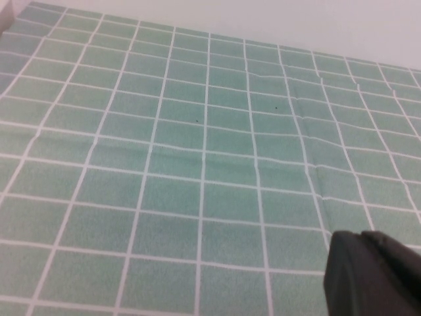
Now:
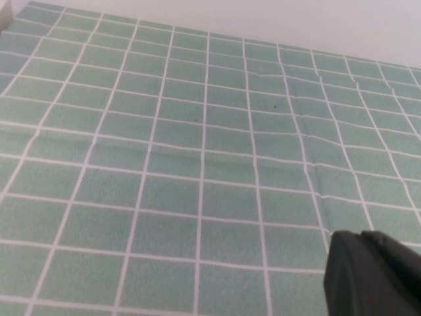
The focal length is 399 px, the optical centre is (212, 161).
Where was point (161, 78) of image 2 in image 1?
[162, 78]
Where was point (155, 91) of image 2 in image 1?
[156, 91]
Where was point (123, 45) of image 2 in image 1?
[124, 45]
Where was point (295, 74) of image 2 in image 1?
[295, 75]
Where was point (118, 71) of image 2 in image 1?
[119, 71]
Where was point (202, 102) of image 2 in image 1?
[203, 103]
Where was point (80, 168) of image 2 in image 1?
[81, 168]
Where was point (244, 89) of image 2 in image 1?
[245, 90]
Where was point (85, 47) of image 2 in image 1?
[86, 48]
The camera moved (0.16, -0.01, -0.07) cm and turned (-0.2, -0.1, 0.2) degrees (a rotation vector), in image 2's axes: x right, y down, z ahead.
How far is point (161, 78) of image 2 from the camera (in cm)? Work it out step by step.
Same point in image 1: (162, 78)
Lens distortion: small
With the camera's turn undone = (162, 78) rotated by (0.2, 0.1, -0.2) degrees = (162, 77)
Disparity in x = 162 - 161 = 1 px, too small to triangulate
Depth by eye ≈ 59.4 cm
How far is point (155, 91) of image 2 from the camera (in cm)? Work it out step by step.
Same point in image 1: (156, 91)
Lens distortion: small
With the camera's turn undone = (156, 91) rotated by (0.2, 0.1, -0.2) degrees = (156, 90)
Disparity in x = 156 - 155 = 1 px, too small to triangulate
Depth by eye ≈ 56.5 cm
